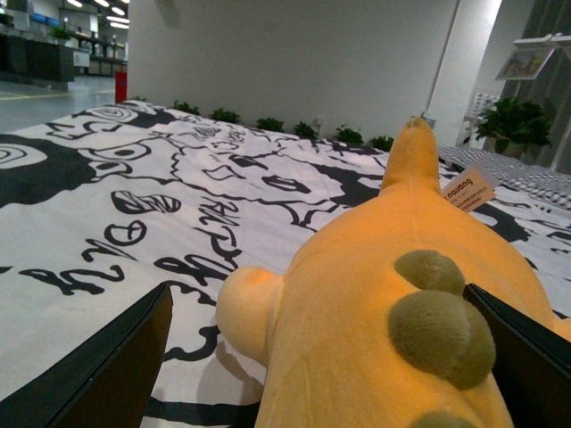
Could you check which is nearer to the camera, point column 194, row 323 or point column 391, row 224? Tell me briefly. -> Point column 391, row 224.
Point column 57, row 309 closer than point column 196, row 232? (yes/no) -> Yes
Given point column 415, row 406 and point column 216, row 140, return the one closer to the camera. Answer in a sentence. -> That would be point column 415, row 406.
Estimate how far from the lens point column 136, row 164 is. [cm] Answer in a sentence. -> I'd estimate 57.1 cm.
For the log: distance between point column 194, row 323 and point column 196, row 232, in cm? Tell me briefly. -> Somewhere around 14.9 cm.
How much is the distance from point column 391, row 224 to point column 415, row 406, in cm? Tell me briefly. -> Roughly 9.5 cm.
